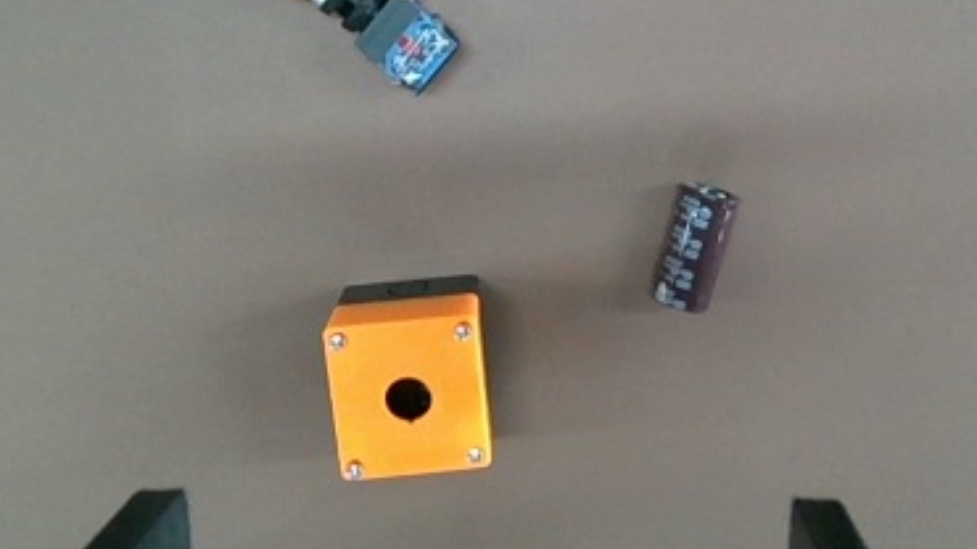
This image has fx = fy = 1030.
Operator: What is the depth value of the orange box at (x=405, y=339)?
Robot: About 0.474 m
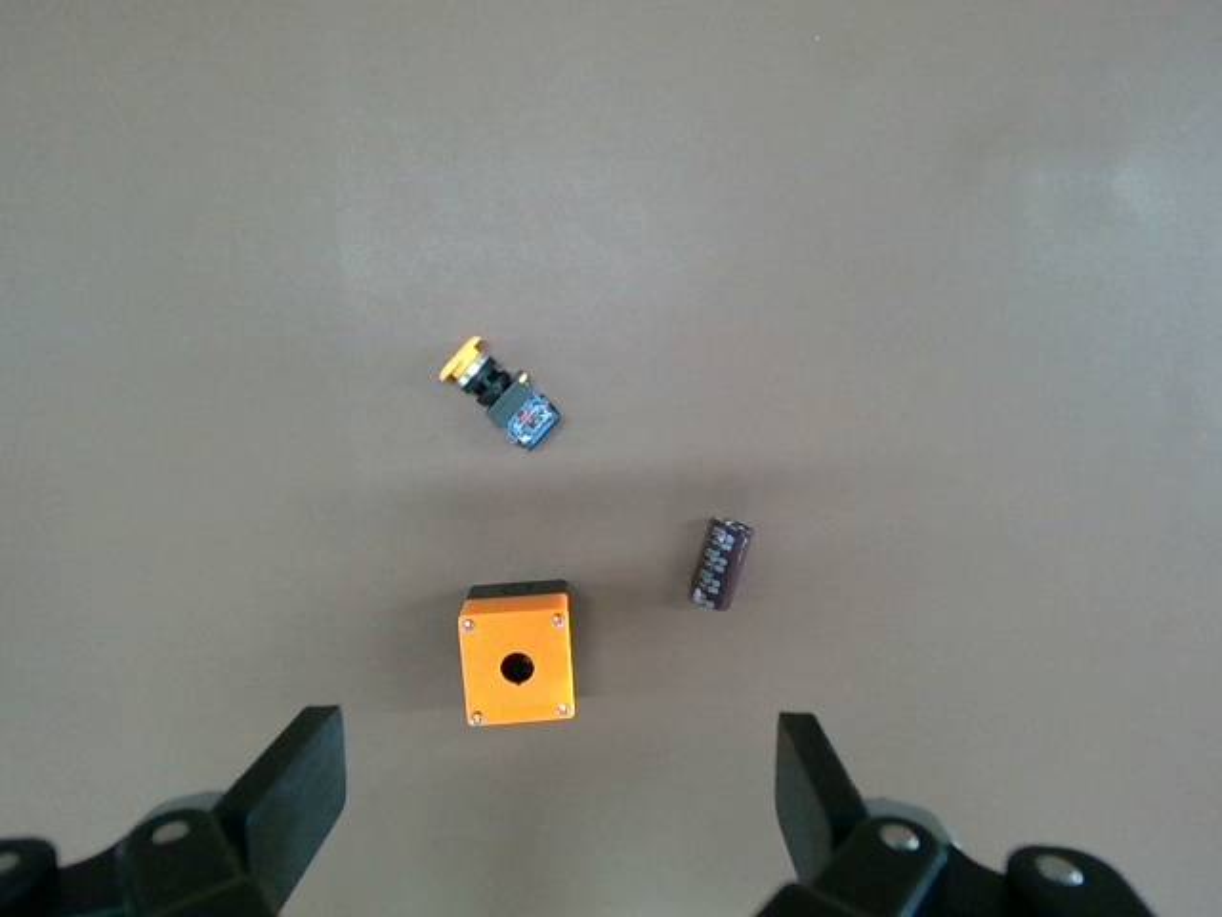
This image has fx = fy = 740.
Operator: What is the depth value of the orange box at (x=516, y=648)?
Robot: About 0.483 m
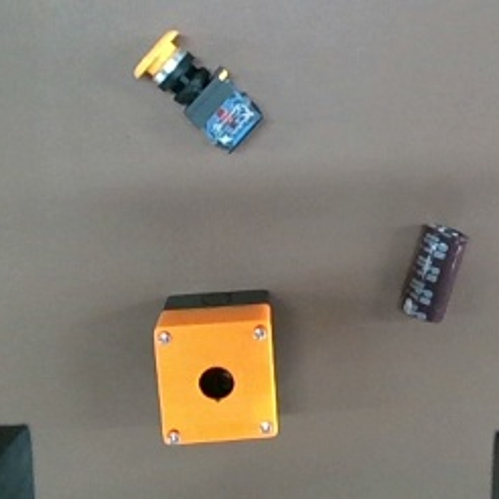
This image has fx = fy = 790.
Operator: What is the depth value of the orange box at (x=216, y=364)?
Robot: About 0.483 m
